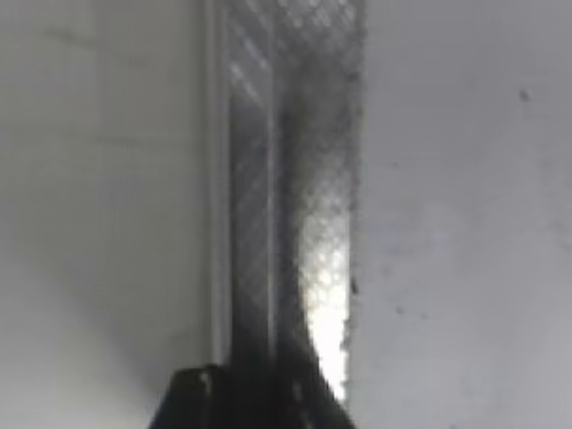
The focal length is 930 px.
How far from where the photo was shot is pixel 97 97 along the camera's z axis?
0.110 m

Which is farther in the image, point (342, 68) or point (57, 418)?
point (57, 418)

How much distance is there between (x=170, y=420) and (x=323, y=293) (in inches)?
1.07

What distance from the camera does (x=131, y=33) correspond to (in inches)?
4.22

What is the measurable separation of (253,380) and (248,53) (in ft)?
0.128

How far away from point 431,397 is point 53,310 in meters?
0.055

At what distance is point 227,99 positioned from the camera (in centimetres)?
10.7

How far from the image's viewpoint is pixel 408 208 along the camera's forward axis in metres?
0.122

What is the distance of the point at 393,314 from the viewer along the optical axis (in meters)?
0.127

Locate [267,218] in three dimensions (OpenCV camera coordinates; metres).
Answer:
(-0.002, 0.000, 0.112)

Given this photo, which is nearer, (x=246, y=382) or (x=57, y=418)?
(x=246, y=382)

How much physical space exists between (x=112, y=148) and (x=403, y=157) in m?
0.037

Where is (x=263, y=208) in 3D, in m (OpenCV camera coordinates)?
(-0.003, -0.001, 0.112)

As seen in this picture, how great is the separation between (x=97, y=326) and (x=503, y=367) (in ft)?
0.190

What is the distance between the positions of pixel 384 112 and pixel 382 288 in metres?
0.024

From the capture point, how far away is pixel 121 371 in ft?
0.429

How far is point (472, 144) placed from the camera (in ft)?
0.397

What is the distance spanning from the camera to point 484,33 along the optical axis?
116 millimetres

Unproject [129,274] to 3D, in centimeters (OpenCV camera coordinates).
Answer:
(-2.1, 0.8, 12.1)

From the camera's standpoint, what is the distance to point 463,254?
0.417ft
